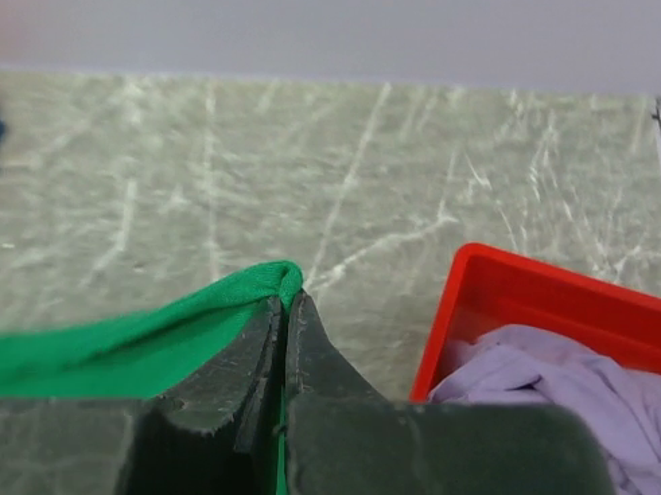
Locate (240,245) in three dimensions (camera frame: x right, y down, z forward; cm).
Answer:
(-10.6, -0.3, 62.0)

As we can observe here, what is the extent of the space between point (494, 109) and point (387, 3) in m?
0.196

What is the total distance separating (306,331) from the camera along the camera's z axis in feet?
0.370

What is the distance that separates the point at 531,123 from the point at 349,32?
0.831 ft

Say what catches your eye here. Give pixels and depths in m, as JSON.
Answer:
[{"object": "lilac t-shirt", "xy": [566, 392], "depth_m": 0.471}, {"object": "red bin", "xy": [566, 311], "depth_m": 0.546}]

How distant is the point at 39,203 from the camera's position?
0.654 meters

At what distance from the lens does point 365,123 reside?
681 millimetres

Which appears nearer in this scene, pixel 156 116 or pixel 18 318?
pixel 18 318

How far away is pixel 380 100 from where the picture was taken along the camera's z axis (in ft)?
2.279

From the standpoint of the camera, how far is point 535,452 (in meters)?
0.032

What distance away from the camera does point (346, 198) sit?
63.9cm

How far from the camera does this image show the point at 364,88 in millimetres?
704

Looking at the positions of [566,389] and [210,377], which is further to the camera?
[566,389]

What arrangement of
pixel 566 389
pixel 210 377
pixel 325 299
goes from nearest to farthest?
1. pixel 210 377
2. pixel 566 389
3. pixel 325 299

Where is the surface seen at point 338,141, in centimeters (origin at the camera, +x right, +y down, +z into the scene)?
(1.0, -13.4, 67.2)

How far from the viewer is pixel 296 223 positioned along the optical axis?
62.8 centimetres

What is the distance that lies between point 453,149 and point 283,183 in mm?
214

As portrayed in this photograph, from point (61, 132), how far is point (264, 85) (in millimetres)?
283
